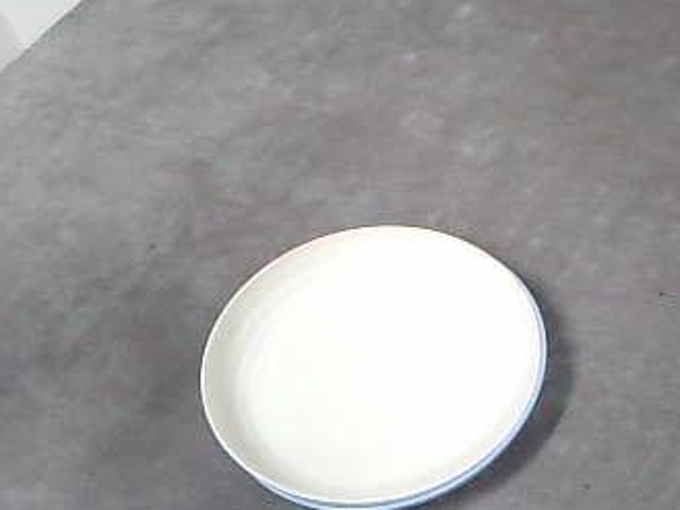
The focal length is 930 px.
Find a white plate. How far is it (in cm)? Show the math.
Location: (373, 366)
Edge pixels: (201, 369), (544, 369)
Span in the image = 544 − 201 = 343 px
Real span ≈ 21.0 cm
Depth = focal length × real span / span in the image = 930 × 21.0 / 343 = 56.9 cm
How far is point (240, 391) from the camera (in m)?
0.574
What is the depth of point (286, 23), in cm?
83.9
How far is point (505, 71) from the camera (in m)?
0.721
